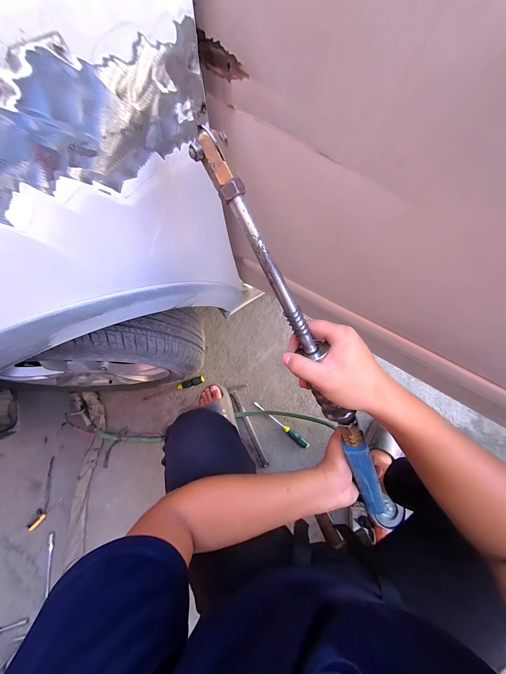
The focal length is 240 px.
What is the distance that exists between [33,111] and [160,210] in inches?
5.08

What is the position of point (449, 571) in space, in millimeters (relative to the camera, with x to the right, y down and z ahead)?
(314, 376, 376)

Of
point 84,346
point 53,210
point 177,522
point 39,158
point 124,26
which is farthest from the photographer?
point 84,346

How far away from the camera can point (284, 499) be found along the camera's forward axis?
0.339 metres

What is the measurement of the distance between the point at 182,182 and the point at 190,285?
6.97 inches

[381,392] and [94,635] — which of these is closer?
[94,635]

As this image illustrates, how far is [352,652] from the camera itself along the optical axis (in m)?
0.190

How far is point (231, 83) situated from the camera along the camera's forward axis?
23.1 centimetres

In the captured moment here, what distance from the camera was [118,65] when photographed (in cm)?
19.1

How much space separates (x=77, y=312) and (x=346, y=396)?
1.210 feet

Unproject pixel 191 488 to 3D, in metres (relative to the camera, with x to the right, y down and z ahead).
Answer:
(-0.089, 0.218, 0.339)

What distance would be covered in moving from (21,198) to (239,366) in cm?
79.6

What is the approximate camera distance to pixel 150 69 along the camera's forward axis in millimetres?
201

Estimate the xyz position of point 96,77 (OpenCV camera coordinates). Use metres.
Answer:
(-0.127, -0.210, 0.191)

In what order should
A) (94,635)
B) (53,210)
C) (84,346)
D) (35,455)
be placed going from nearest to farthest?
(94,635)
(53,210)
(84,346)
(35,455)

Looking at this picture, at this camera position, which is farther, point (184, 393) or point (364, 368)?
point (184, 393)

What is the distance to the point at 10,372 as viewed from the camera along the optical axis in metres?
0.541

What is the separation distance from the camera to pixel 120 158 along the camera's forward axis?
0.239 metres

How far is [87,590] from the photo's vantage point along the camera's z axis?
196 millimetres

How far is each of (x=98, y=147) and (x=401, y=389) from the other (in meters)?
0.386

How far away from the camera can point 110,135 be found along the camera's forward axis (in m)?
0.222

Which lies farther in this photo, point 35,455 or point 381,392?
point 35,455

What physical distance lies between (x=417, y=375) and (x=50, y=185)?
2.460ft
